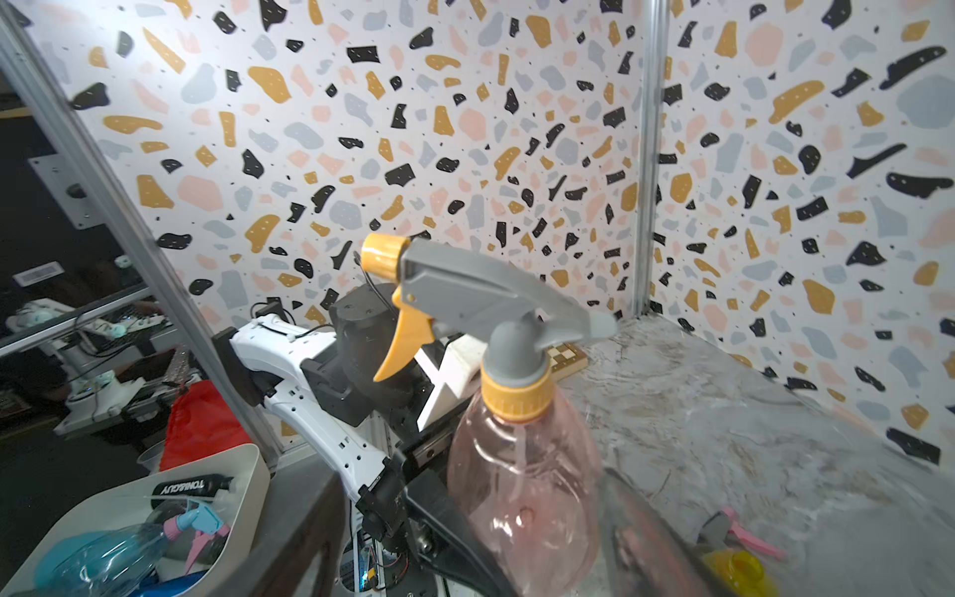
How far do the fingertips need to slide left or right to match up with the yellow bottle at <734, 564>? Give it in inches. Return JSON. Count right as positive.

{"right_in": 10.8}

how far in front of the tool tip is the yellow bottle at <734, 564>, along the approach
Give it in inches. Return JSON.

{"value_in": 5.4}

